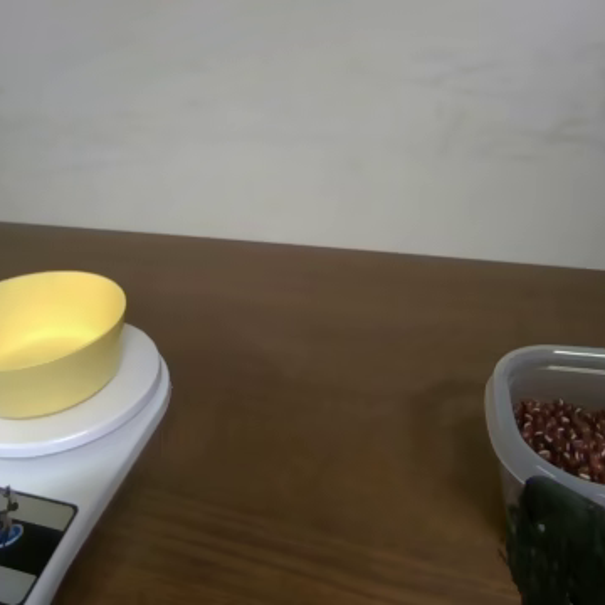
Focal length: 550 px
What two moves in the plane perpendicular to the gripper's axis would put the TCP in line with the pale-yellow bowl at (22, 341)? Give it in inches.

6.7 inches left; 4.6 inches down.

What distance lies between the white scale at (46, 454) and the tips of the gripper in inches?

Roughly 10.1 inches.

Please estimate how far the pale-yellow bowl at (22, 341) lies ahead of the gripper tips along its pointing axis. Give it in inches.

Roughly 10.6 inches.

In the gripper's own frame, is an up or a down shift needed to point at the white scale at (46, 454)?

Down.

